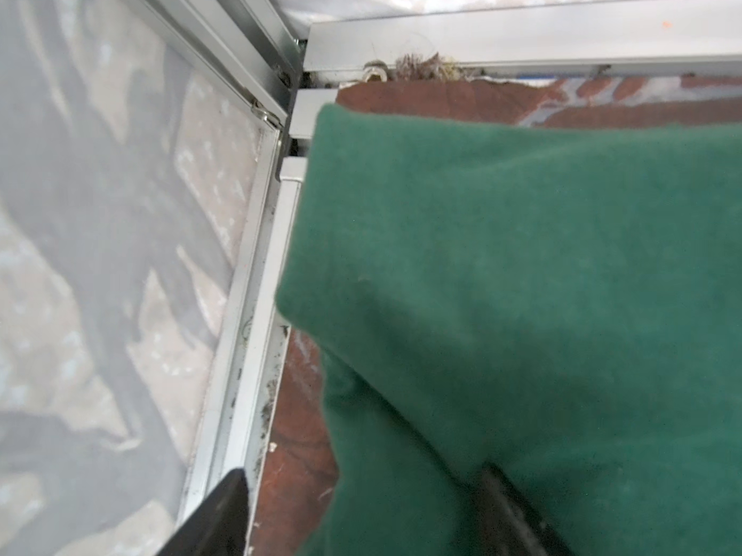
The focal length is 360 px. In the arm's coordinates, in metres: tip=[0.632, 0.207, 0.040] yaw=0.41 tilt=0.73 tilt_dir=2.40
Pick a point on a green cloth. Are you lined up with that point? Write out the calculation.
Green cloth: at (670, 276)
Where the gripper would land if lowered vertically: (373, 481)
Gap right in the image ≈ 0.072 m
Gap up in the image ≈ 0.048 m
Image right, in the arm's axes = (cos(yaw), sin(yaw)) = (cos(0.41), sin(0.41)) = (0.917, 0.399)
Image up, in the arm's axes = (-sin(yaw), cos(yaw)) = (-0.399, 0.917)
Move = gap right × image right + gap up × image up = 0.072 × (0.917, 0.399) + 0.048 × (-0.399, 0.917) = (0.047, 0.073) m
New position = tip + move = (0.632, 0.207) + (0.047, 0.073) = (0.679, 0.280) m
Distance to move = √(0.047² + 0.073²) = 0.087 m
Lined up (within 0.02 m)? 0.087 ≥ 0.02, so no
